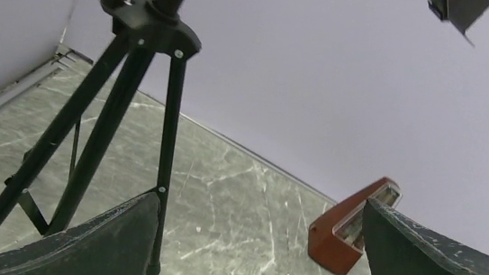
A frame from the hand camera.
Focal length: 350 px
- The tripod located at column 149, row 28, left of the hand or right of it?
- Left
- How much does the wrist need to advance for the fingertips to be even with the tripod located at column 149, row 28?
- 5.9 in
